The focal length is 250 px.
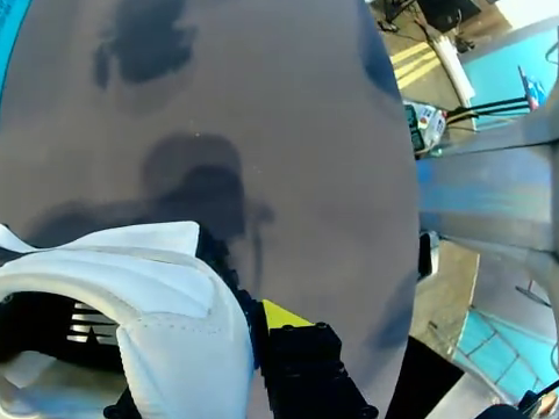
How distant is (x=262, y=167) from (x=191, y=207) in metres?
0.092

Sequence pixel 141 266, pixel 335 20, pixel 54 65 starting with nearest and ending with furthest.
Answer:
pixel 141 266, pixel 54 65, pixel 335 20

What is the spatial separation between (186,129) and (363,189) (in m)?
0.235

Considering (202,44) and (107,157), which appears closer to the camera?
(107,157)

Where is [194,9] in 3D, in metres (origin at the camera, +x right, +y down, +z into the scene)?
(-0.104, -0.277, 0.241)

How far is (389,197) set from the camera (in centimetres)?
33.3

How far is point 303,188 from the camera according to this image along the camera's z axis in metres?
0.294

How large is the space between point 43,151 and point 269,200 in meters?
0.302

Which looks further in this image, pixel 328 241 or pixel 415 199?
pixel 415 199

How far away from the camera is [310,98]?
11.47 inches

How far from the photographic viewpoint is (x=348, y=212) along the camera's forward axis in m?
0.314

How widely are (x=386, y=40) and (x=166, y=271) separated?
183.5cm

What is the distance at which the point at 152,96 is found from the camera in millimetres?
237

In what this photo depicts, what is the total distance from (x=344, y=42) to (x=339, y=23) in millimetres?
40

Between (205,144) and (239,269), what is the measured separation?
15.0 cm

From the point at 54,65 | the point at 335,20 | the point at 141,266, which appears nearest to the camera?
the point at 141,266

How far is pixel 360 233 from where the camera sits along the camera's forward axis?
0.321m

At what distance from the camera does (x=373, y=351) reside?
35.0cm

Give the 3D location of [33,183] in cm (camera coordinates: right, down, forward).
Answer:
(-31.2, -3.3, 19.4)

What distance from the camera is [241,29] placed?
26.1 cm

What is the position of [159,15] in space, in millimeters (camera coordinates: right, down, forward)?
(-150, -268, 228)

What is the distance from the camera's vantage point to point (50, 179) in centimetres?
20.3

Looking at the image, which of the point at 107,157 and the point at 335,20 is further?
the point at 335,20
